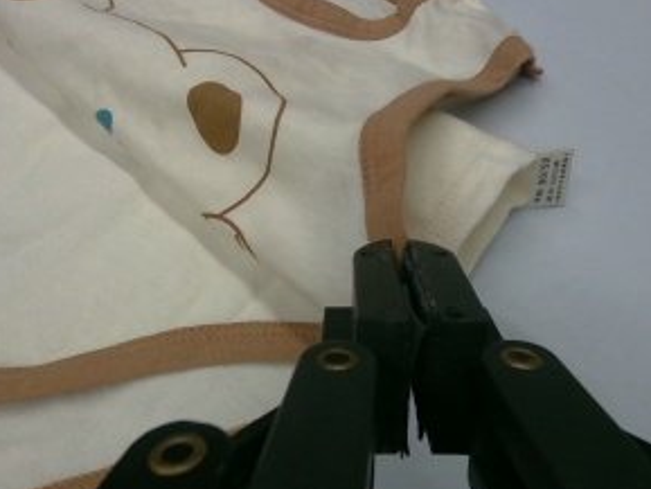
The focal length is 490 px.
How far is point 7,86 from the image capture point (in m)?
0.214

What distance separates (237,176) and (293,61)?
0.190ft

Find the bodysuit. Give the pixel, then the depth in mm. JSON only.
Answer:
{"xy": [106, 208], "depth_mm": 176}

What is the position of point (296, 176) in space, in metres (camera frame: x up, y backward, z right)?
(0.018, -0.132, -0.008)

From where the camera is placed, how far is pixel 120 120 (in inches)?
6.89

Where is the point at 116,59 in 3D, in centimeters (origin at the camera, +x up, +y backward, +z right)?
(6.3, -17.3, -7.1)

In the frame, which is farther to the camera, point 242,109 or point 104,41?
point 104,41

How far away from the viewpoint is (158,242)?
0.167 meters

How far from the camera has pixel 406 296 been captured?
0.290ft

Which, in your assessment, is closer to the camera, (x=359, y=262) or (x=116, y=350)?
(x=359, y=262)

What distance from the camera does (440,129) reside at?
0.465ft

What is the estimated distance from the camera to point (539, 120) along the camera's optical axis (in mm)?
175

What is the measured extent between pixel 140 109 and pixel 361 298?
0.404ft

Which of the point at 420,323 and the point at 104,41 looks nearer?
the point at 420,323

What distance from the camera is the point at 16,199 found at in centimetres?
18.2

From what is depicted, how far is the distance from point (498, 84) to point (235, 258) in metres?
0.108

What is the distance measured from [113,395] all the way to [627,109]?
0.198 m

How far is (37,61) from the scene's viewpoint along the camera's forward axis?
0.645 ft
